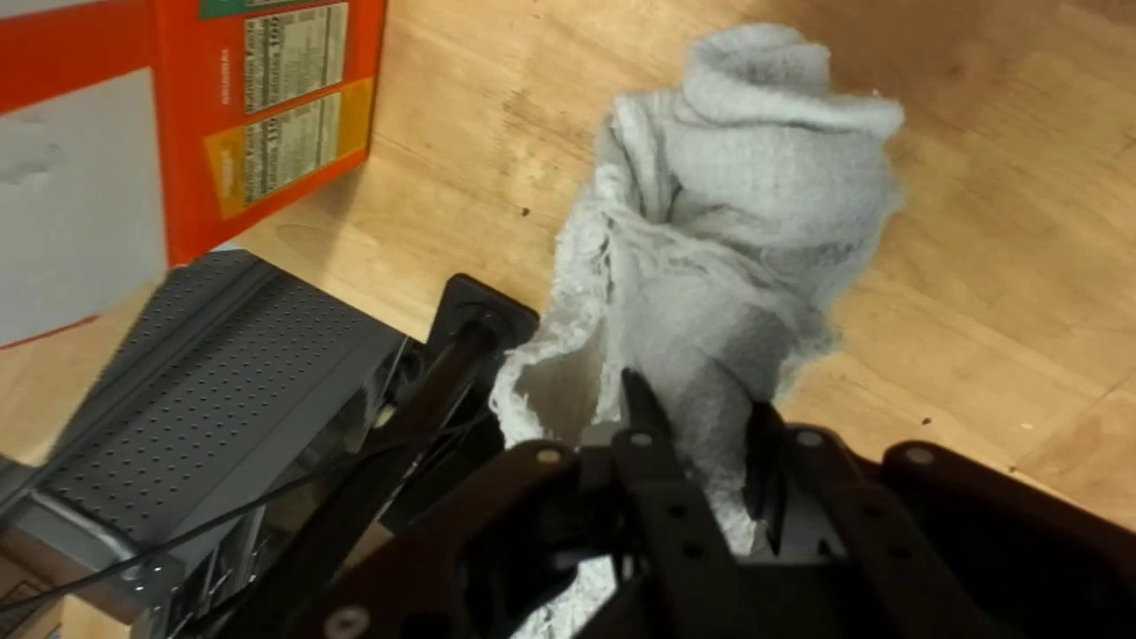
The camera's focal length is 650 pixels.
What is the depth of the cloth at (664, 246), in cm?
15.7
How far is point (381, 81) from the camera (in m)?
0.418
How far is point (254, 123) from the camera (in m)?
0.325
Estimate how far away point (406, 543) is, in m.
0.096
